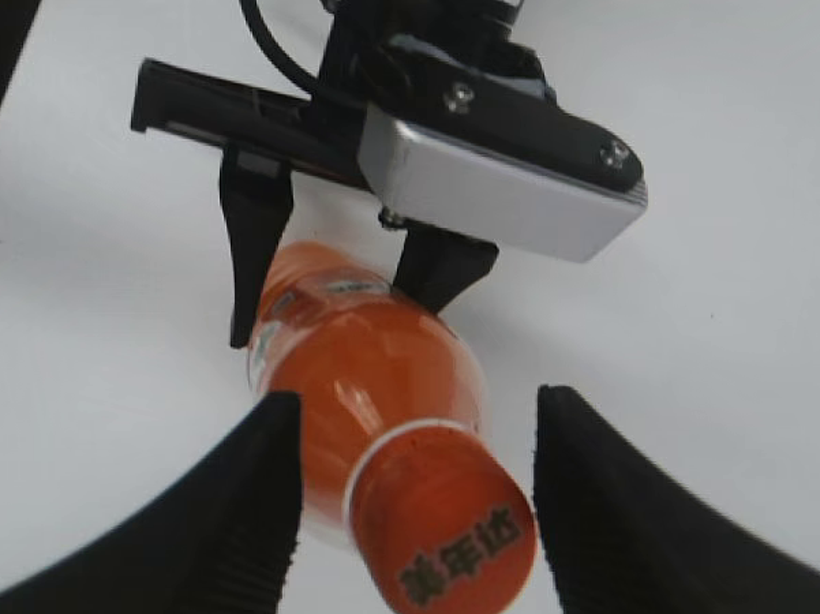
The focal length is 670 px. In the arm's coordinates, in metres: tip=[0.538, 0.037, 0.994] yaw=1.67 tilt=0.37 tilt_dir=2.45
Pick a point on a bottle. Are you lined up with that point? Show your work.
Bottle: pixel (371, 355)
Where the gripper would land: (423, 441)
Error right in the image ≈ -0.003 m
Error up in the image ≈ 0.009 m
Image right, in the arm's axes = (cos(yaw), sin(yaw)) = (cos(1.67), sin(1.67)) = (-0.099, 0.995)
Image up, in the arm's axes = (-sin(yaw), cos(yaw)) = (-0.995, -0.099)
Move = error right · image right + error up · image up = -0.003 · (-0.099, 0.995) + 0.009 · (-0.995, -0.099) = (-0.009, -0.004) m
Goal = tip + move = (0.538, 0.037) + (-0.009, -0.004) = (0.529, 0.033) m
Length of the move = √((-0.009)² + (-0.004)²) = 0.010 m
Lined up (within 0.02 m)? 0.010 < 0.02, so yes
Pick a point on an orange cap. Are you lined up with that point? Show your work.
Orange cap: pixel (446, 524)
Where the gripper would land: (423, 441)
Error right in the image ≈ 0.000 m
Error up in the image ≈ -0.008 m
Image right, in the arm's axes = (cos(yaw), sin(yaw)) = (cos(1.67), sin(1.67)) = (-0.099, 0.995)
Image up, in the arm's axes = (-sin(yaw), cos(yaw)) = (-0.995, -0.099)
Move = error right · image right + error up · image up = 0.000 · (-0.099, 0.995) + (-0.008) · (-0.995, -0.099) = (0.008, 0.001) m
Goal = tip + move = (0.538, 0.037) + (0.008, 0.001) = (0.546, 0.038) m
Length of the move = √(0.008² + 0.001²) = 0.008 m
Lined up (within 0.02 m)? 0.008 < 0.02, so yes
